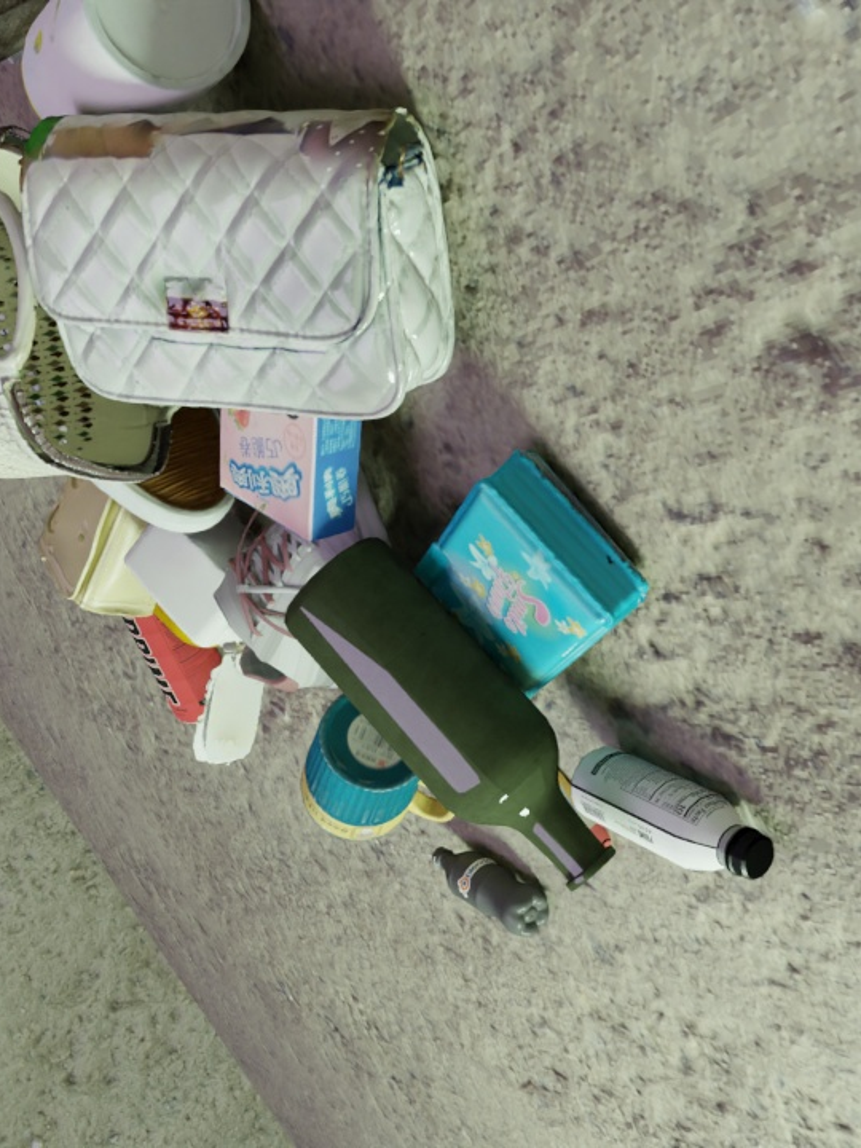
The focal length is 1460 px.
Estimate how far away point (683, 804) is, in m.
0.73
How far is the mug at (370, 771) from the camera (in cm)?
103.6
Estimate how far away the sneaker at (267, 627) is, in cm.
88.9
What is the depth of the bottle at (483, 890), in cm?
104.9
